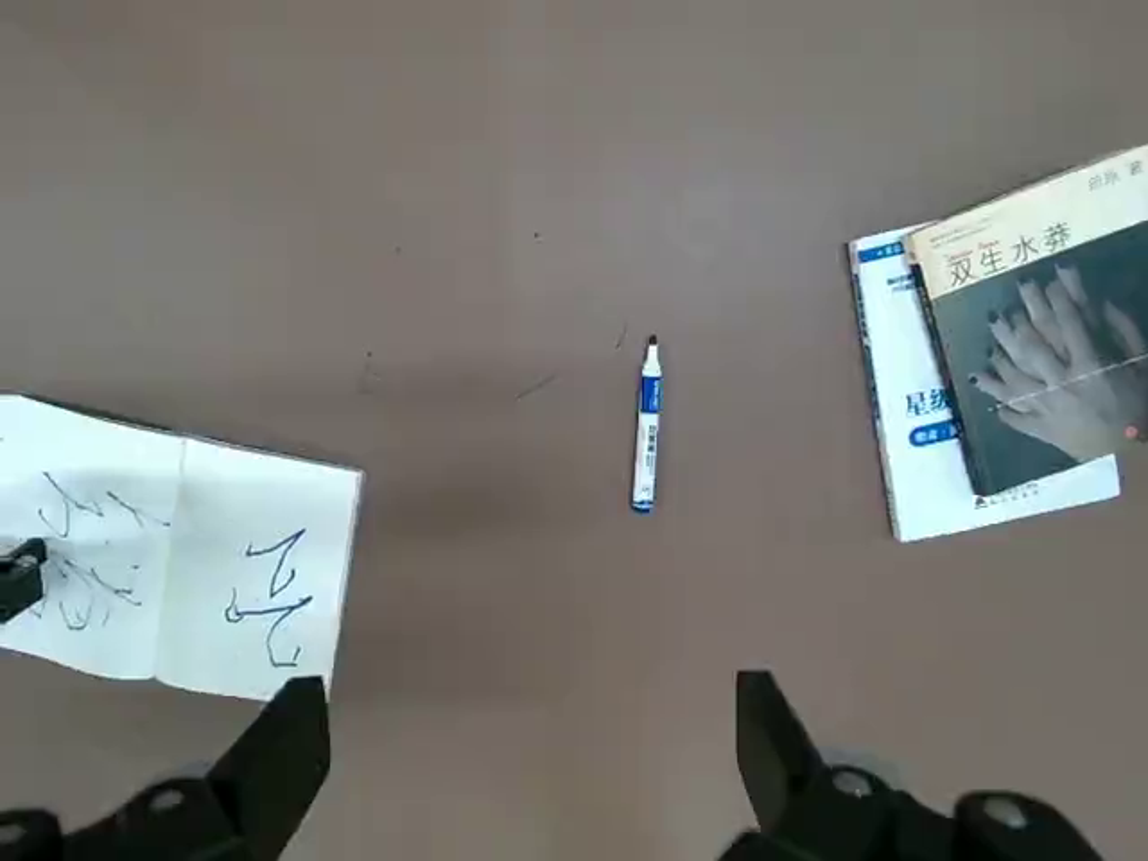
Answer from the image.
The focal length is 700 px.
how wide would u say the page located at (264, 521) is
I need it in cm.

~13.9 cm

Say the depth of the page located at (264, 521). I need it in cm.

~55.3 cm

